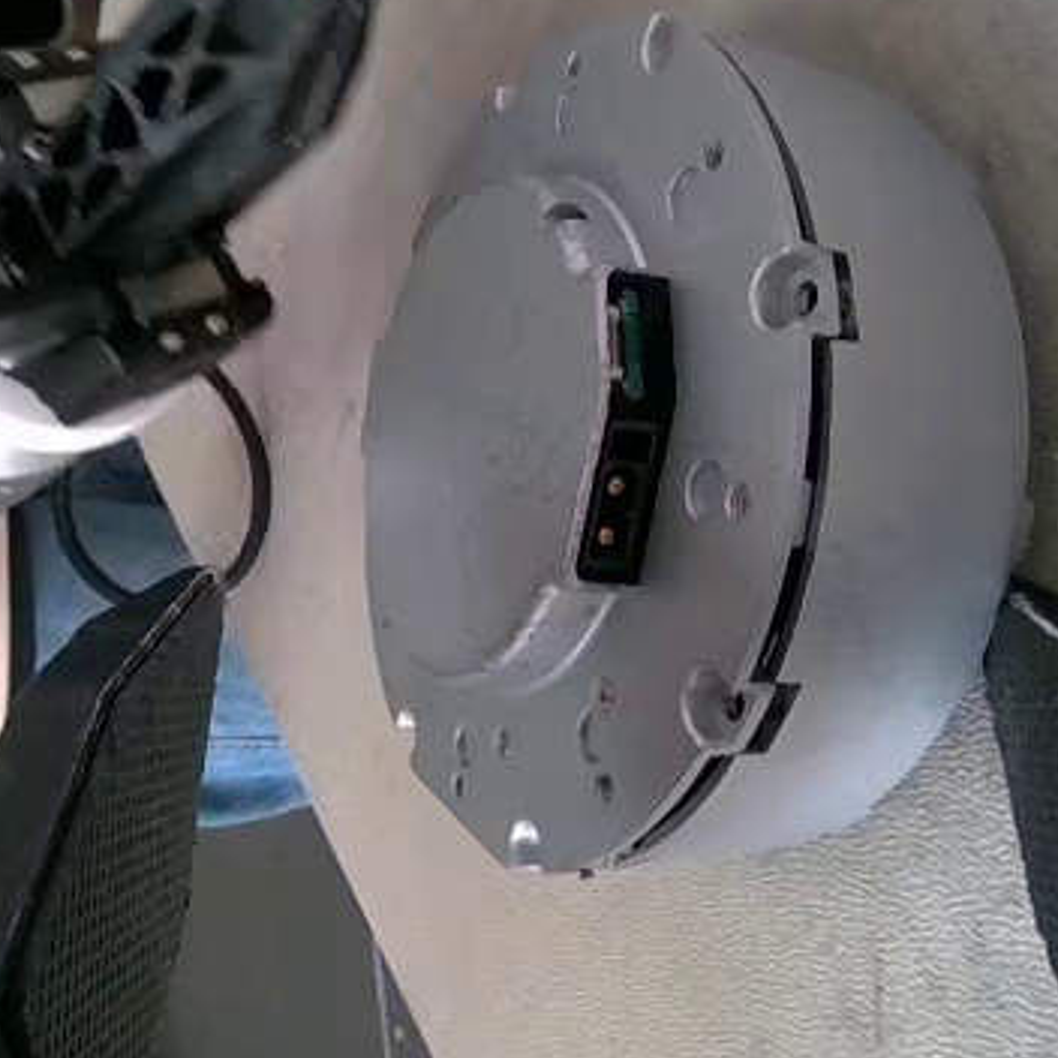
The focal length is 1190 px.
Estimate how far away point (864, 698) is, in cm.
10.0
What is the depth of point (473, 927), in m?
0.21
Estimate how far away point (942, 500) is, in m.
0.10
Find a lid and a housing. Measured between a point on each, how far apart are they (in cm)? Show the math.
Lid: pixel (554, 509), depth ≈ 11.3 cm
Housing: pixel (885, 527), depth ≈ 9.6 cm
Difference across the image ≈ 2.6 cm
Depth difference = 11.3 - 9.6 = 1.7 cm
Total distance = √(difference across the image² + depth difference²) = √(2.6² + 1.7²) = 3.1 cm
